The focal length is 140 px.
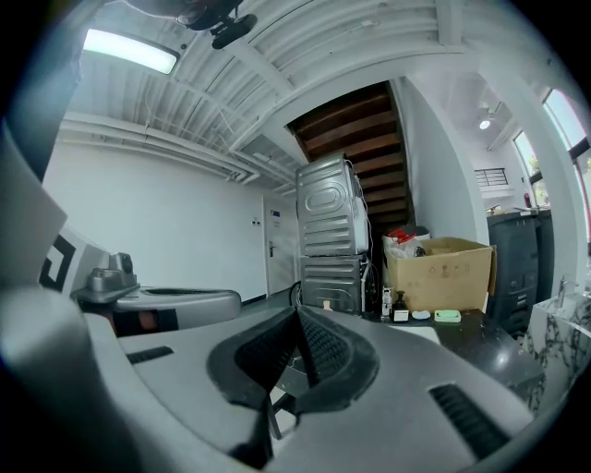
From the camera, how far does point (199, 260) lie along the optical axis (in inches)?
68.60

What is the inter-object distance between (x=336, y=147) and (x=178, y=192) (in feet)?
7.385

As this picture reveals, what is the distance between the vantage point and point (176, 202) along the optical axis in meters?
1.545

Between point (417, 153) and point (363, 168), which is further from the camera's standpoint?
point (363, 168)

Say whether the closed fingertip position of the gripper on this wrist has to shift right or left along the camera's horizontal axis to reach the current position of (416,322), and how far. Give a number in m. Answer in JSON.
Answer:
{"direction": "right", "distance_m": 0.527}

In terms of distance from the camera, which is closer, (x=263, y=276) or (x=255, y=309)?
(x=255, y=309)

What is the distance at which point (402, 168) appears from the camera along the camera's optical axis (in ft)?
5.033

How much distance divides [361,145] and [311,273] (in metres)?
1.648

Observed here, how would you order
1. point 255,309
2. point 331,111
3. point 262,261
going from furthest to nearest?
point 262,261
point 255,309
point 331,111

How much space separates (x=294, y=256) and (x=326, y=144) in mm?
2483

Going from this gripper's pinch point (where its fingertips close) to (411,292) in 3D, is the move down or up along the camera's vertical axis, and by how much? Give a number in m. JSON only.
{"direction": "down", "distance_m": 0.211}

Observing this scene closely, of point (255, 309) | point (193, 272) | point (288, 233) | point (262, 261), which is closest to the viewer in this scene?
point (193, 272)

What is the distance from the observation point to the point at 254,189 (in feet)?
8.718

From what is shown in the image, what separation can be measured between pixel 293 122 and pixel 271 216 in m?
1.842

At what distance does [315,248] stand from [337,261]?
209 millimetres

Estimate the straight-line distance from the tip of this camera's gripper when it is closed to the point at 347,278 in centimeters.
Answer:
97.2

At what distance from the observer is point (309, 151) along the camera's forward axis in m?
1.703

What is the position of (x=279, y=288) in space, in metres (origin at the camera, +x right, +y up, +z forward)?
(-0.386, -1.124, 2.896)

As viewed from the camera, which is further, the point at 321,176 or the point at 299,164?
the point at 299,164

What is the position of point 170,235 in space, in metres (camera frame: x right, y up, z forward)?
(-1.656, 0.020, 1.457)

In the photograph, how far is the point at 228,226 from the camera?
2.175 m

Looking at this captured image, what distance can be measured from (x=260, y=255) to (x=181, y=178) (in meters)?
1.860

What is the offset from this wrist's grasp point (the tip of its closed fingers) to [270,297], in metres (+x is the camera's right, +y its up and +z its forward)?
(-0.540, -1.165, 2.557)

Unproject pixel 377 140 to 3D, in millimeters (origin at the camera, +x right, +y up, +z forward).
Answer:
(976, 1170, 1373)

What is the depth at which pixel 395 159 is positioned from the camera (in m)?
1.438

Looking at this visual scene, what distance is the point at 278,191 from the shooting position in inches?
122.47

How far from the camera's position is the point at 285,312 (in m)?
0.097
